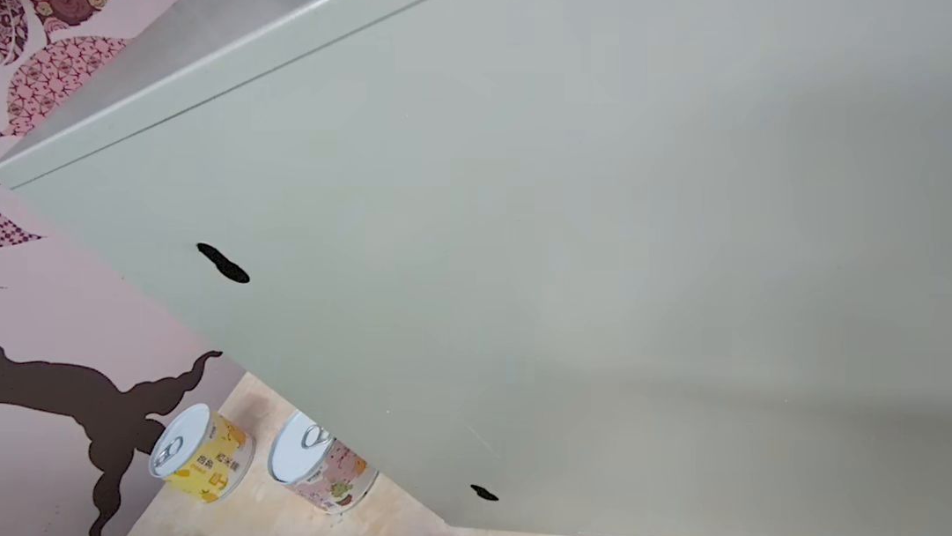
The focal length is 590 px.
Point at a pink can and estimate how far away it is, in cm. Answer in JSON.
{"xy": [319, 470], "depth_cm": 48.6}
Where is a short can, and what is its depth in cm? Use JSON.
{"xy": [202, 455], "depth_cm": 58.4}
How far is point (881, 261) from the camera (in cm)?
16.5
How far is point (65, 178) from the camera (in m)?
0.230
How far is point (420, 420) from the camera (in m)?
0.318
